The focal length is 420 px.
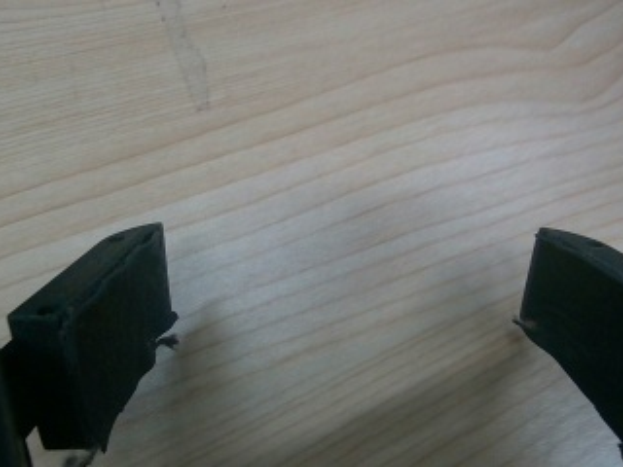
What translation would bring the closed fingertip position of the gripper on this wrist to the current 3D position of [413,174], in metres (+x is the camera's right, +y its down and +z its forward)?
(0.021, -0.025, 0.011)

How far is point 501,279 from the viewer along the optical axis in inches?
4.26

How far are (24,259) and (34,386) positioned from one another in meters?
0.068

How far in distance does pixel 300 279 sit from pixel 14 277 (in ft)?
0.257

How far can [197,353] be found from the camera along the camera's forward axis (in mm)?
102

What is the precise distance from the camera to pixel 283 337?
0.338ft

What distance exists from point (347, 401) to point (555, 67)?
129 millimetres

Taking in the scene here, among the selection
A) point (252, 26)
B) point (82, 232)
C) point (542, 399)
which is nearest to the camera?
point (542, 399)

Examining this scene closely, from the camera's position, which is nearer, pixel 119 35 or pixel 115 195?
pixel 115 195

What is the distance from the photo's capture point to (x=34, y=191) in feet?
0.418

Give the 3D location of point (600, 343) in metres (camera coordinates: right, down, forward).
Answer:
(0.051, 0.019, 0.074)

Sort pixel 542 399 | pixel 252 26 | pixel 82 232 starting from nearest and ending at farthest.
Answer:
1. pixel 542 399
2. pixel 82 232
3. pixel 252 26

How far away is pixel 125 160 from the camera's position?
0.132 m

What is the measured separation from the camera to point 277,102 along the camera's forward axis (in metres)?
0.140

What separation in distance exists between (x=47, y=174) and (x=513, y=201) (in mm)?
140

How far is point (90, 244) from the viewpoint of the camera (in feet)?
0.388

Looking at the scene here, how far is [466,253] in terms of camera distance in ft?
0.367

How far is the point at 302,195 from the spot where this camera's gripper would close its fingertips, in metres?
0.023

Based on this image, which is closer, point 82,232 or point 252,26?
point 82,232

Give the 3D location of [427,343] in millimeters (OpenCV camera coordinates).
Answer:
(28, 26, 101)

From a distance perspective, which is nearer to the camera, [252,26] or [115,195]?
[115,195]

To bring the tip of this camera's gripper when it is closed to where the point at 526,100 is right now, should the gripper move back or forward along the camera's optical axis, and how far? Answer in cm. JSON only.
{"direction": "forward", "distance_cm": 2.3}

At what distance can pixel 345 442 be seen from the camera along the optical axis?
0.092 meters

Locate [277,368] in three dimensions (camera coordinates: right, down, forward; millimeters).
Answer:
(-8, 32, 99)

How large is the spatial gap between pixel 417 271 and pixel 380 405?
0.114 ft

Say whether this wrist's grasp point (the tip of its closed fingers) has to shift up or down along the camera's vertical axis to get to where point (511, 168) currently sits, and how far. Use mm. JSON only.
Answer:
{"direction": "up", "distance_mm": 27}
